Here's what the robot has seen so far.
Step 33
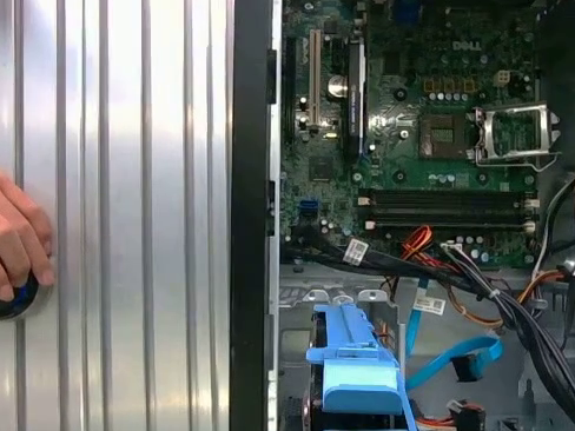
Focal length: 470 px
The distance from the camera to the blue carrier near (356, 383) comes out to 10.7 cm.
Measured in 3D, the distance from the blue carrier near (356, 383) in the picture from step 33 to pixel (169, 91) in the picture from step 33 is 40.0 cm.
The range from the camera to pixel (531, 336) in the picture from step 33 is 32.1 cm.
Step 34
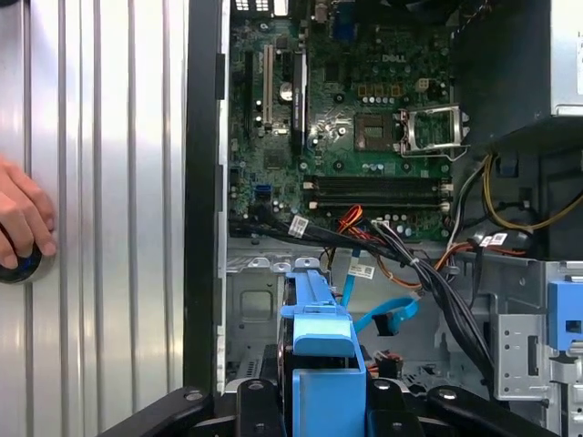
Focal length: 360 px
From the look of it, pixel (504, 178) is 41.0 cm from the camera.
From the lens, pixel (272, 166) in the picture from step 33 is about 27.2 cm away.
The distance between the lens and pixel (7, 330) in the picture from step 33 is 44.5 cm.
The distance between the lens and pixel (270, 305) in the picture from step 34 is 40.8 cm.
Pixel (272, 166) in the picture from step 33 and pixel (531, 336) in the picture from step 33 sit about 22.3 cm from each other.
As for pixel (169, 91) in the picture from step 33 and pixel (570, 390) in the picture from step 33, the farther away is pixel (169, 91) in the picture from step 33.
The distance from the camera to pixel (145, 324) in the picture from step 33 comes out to 44.1 cm.
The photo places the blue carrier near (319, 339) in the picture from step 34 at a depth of 10.8 cm.
